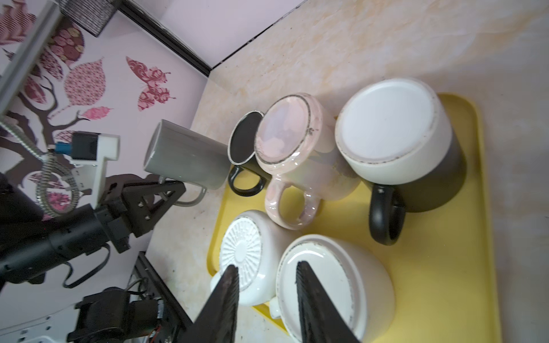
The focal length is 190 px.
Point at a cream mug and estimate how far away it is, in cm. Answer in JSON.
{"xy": [298, 154], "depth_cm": 16.9}
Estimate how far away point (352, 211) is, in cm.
23.2
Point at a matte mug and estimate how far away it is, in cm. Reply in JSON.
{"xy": [397, 142], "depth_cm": 12.8}
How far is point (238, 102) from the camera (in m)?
0.54
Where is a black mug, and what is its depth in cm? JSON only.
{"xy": [241, 153], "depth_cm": 26.8}
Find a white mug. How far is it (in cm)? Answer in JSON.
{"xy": [256, 241], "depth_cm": 20.6}
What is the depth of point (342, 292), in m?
0.14
